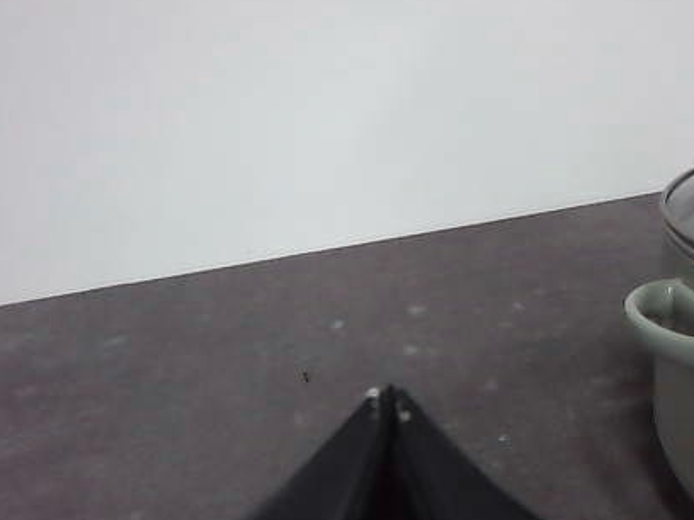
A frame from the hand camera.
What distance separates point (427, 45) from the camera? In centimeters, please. 76.4 cm
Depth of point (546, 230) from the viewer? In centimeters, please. 77.0 cm
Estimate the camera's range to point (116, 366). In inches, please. 24.2 in
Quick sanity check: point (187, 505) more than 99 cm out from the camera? no
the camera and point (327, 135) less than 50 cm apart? no
